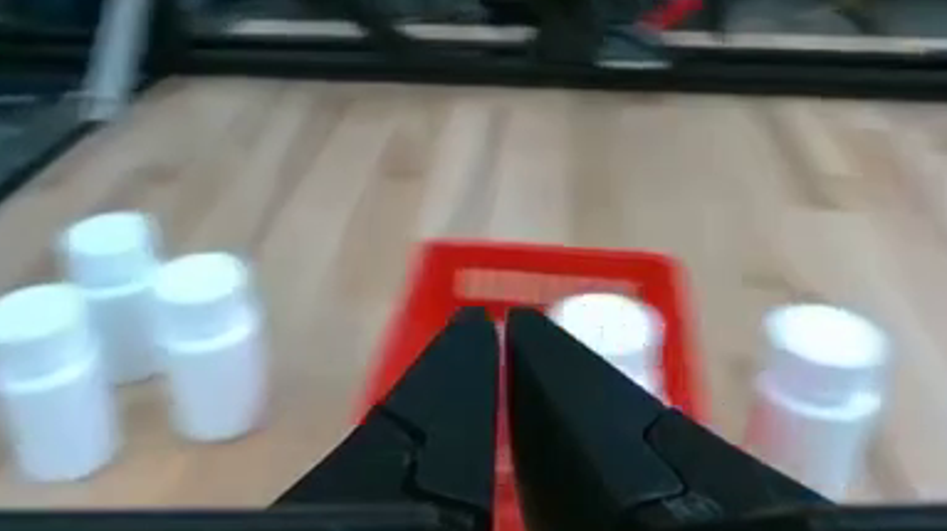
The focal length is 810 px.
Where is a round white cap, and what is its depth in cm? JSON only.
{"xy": [112, 240], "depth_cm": 34.6}
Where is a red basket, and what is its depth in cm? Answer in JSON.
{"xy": [471, 275], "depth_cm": 36.7}
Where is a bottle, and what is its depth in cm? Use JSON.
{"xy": [822, 379], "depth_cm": 27.0}
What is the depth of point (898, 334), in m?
0.393
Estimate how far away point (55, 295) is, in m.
0.308
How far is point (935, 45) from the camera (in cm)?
76.3
